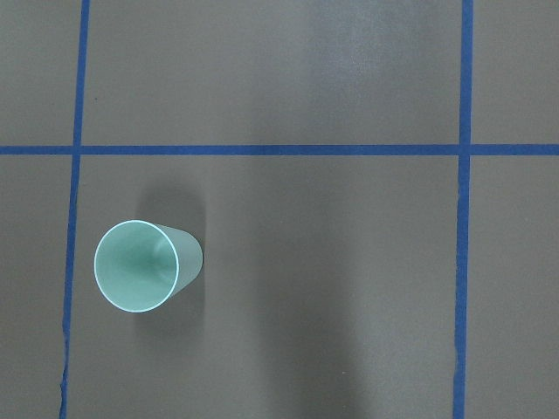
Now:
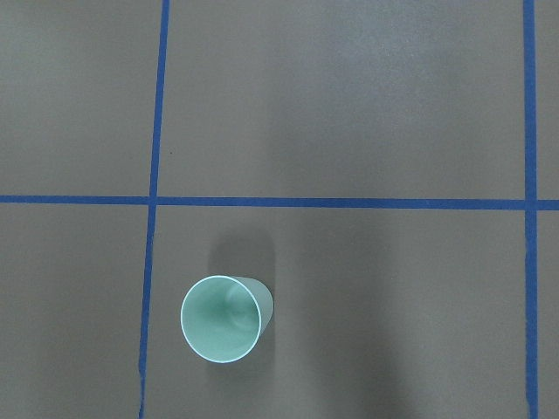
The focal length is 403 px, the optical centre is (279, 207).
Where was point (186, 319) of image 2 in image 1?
[101, 267]
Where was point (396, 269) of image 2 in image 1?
[329, 217]
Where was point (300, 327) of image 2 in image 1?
[231, 280]
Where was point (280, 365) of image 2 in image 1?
[211, 319]
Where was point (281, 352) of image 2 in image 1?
[212, 306]
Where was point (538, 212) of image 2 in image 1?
[471, 157]
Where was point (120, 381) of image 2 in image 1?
[43, 342]
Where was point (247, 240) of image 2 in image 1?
[177, 190]
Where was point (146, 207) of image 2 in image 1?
[69, 157]
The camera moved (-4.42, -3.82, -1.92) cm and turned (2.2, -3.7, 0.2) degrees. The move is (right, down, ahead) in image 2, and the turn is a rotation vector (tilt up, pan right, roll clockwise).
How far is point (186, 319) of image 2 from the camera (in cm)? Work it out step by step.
Match in image 1: (101, 267)
Lens distortion: small
Without the rotation = (101, 267) rotated by (-2.2, 3.7, -0.2) degrees = (130, 282)
Disparity in x = 130 - 186 = -56 px
Pixels from centre = 130 - 279 = -149 px
Depth = (focal length × move right - pixels from centre × move ahead) / disparity = (403 × (-4.42) - (-149) × (-1.92)) / (-56) = (-1781.26 - 286.08) / (-56) = -2067.34 / (-56) = 36.9 cm
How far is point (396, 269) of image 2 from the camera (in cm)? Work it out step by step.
Match in image 1: (329, 217)
Lens distortion: small
Without the rotation = (329, 217) rotated by (-2.2, 3.7, -0.2) degrees = (356, 232)
Disparity in x = 356 - 396 = -40 px
Pixels from centre = 356 - 279 = 77 px
Depth = (focal length × move right - pixels from centre × move ahead) / disparity = (403 × (-4.42) - 77 × (-1.92)) / (-40) = (-1781.26 - (-147.84)) / (-40) = -1633.42 / (-40) = 40.8 cm
